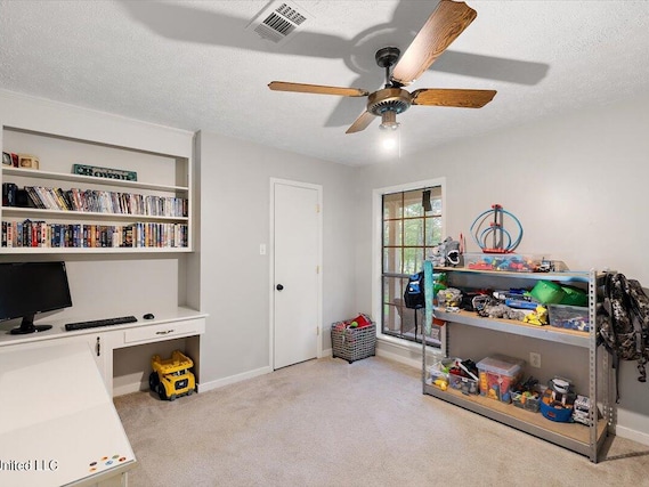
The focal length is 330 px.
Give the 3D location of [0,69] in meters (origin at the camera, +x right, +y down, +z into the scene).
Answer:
(-2.02, -1.08, 2.04)

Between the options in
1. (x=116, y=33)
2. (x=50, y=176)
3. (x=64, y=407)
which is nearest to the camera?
(x=64, y=407)

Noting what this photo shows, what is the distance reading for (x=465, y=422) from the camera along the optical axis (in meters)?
2.56

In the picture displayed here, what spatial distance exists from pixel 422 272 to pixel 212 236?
2.05 metres

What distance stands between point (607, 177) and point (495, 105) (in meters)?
0.98

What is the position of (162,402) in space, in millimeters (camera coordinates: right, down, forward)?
(-1410, 1381, 2860)

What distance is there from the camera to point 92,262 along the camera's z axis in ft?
9.37

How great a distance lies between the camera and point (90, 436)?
3.43 ft

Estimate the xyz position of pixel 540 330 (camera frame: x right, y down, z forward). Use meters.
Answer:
(1.54, 0.62, 2.35)

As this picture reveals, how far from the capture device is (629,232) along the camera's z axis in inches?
93.1

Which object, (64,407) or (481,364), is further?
(481,364)

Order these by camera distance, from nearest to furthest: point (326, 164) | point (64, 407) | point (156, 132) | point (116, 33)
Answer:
point (64, 407), point (116, 33), point (156, 132), point (326, 164)

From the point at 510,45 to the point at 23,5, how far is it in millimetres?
2390

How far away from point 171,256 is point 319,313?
5.94 feet

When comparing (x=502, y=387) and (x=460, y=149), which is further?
(x=460, y=149)

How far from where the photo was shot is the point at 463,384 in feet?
9.35

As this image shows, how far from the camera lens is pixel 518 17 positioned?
1554 mm

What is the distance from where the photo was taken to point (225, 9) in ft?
5.00

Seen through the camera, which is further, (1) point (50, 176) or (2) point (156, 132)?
(2) point (156, 132)

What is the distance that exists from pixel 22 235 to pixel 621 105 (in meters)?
4.50

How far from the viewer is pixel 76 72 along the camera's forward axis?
208cm

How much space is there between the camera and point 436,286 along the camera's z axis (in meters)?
3.10

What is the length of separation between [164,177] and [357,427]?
284 centimetres
